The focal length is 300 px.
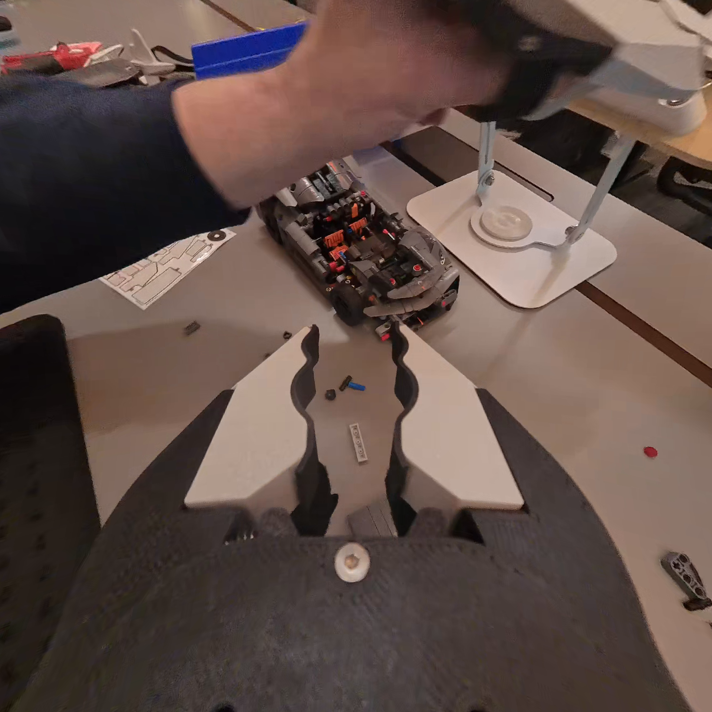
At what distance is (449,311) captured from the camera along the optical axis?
1.063ft

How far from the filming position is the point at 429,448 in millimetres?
74

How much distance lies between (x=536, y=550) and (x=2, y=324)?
1.724 ft

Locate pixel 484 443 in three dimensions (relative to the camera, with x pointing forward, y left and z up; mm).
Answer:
(75, -33, -22)

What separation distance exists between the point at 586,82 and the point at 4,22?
124.3cm

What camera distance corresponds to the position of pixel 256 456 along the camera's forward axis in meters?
0.07

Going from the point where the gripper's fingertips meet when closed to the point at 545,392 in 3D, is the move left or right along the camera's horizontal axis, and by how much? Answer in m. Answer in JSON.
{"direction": "right", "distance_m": 0.174}

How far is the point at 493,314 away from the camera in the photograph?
32.0 cm

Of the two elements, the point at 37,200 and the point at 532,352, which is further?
the point at 532,352

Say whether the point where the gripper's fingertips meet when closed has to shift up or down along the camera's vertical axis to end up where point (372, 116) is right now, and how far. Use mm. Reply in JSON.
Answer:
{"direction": "up", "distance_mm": 111}

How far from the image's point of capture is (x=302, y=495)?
2.91 inches

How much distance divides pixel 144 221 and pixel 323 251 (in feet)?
0.59

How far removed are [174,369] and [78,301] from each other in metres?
0.17

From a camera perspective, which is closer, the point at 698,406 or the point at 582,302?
the point at 698,406

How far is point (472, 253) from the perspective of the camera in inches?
14.17

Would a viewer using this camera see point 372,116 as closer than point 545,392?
Yes

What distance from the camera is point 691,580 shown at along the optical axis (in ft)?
0.66

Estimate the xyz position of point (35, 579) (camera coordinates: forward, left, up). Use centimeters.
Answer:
(20.2, 21.7, -15.1)

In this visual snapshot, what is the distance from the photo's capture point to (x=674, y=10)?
0.14 meters

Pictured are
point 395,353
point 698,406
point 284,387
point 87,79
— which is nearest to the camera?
point 284,387

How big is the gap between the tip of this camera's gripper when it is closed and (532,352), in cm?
22.6

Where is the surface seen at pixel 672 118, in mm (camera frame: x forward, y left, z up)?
(182, -193, 145)

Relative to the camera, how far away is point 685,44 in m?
0.12

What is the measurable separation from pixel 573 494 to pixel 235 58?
0.71 metres

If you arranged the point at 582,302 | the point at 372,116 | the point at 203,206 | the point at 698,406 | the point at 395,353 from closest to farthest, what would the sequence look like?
the point at 395,353 → the point at 372,116 → the point at 203,206 → the point at 698,406 → the point at 582,302

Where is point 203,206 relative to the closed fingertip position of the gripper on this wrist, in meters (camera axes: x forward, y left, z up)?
(0.041, 0.099, 0.082)

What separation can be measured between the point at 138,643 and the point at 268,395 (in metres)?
0.06
